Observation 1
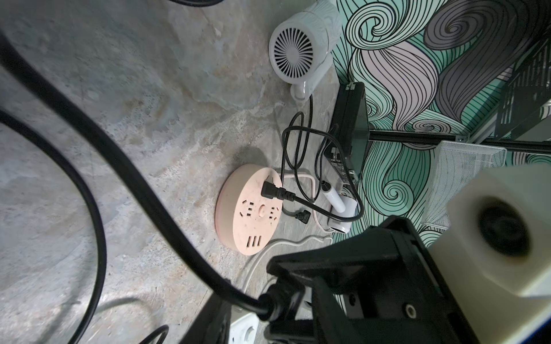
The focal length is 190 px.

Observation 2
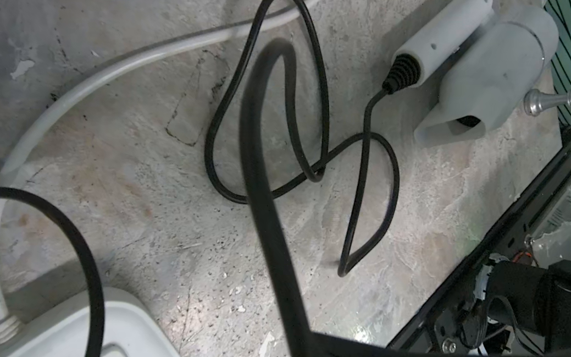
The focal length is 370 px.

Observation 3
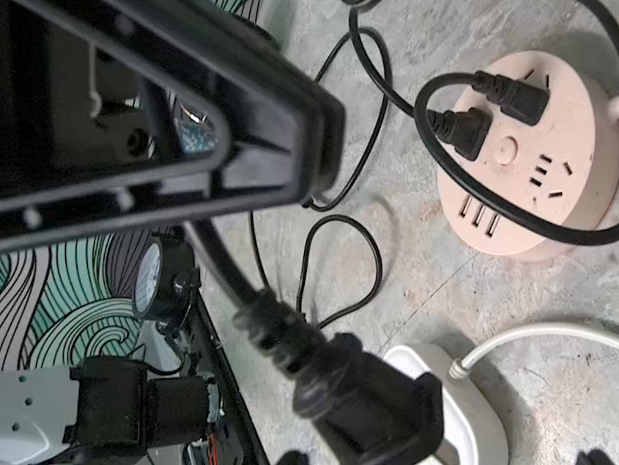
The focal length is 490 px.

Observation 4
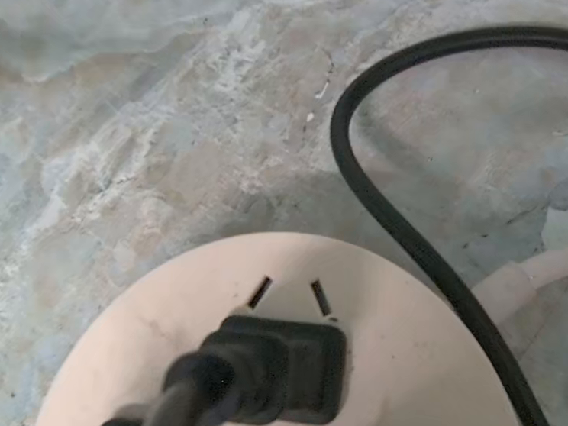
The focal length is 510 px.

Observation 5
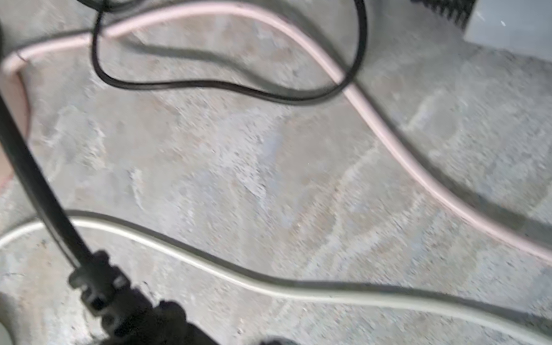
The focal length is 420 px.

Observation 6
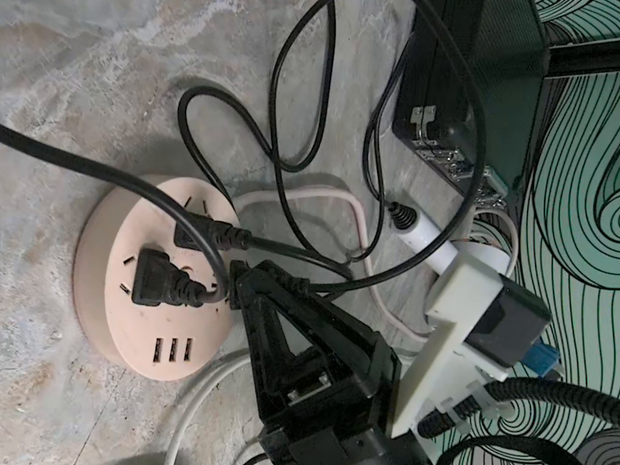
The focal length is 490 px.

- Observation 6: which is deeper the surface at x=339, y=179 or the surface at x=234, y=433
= surface at x=339, y=179
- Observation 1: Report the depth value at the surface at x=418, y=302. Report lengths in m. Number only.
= 0.101
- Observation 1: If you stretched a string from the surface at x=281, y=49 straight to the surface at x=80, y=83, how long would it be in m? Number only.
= 0.204
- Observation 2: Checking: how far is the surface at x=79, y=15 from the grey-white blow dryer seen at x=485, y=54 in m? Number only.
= 0.290
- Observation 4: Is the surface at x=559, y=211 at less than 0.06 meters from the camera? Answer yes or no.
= no
